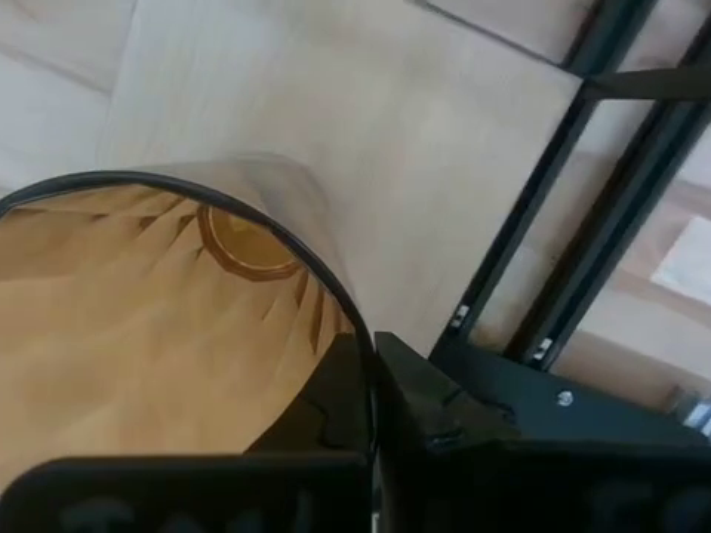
Operator: i need the depth for the point at (239, 73)
A rough figure will do.
Robot: 0.21m
Operator: What's the additional depth of the point at (701, 245) compared with the point at (366, 144)? A rough figure will do.
Robot: 0.07m
Operator: Find the depth of the point at (640, 293). A rough figure will do.
Robot: 0.30m
